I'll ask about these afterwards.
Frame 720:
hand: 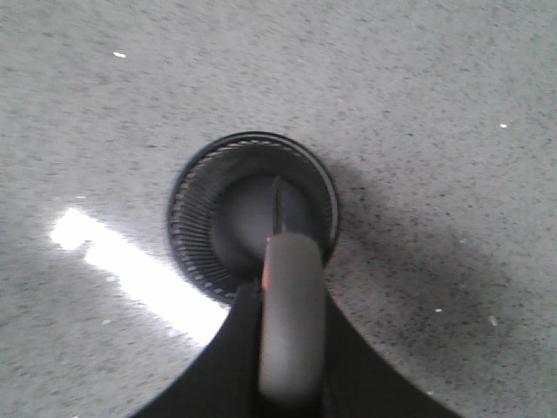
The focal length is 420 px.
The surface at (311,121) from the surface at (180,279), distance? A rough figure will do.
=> I get 15 cm.
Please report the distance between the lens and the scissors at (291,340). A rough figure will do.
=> Approximately 7 cm.
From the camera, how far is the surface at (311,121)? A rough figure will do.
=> 33 cm from the camera.
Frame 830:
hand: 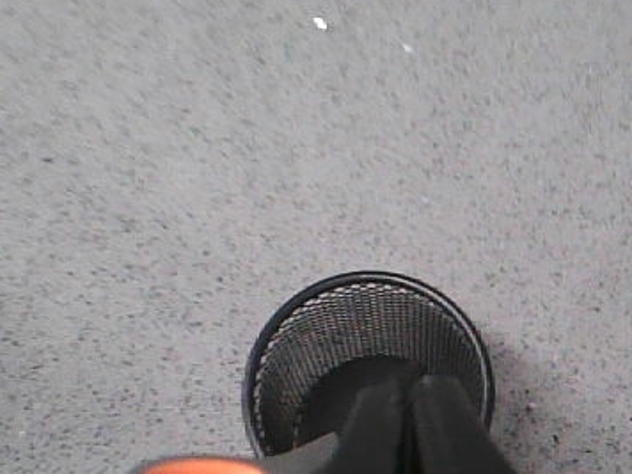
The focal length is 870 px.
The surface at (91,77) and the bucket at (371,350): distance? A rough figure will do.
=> approx 24 cm
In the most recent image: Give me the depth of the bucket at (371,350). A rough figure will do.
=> About 37 cm.
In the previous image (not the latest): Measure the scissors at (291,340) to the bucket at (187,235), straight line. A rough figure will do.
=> Estimated: 18 cm.
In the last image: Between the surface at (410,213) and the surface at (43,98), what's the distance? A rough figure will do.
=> Approximately 21 cm.
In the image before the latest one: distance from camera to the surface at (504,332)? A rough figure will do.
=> Close to 30 cm.
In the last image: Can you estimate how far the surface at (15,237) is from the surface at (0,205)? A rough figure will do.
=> Roughly 2 cm in a straight line.
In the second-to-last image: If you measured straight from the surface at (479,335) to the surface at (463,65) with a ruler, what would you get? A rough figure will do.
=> Looks like 20 cm.
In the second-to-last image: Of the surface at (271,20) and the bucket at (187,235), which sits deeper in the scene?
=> The surface at (271,20), it's more distant.
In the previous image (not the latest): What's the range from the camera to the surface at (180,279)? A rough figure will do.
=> It's about 31 cm away.
